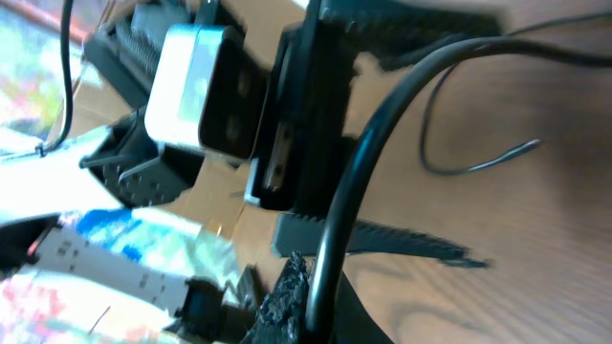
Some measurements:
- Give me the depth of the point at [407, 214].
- 0.351 m
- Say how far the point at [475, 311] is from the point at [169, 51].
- 0.271 m
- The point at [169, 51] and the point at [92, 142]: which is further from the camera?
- the point at [92, 142]
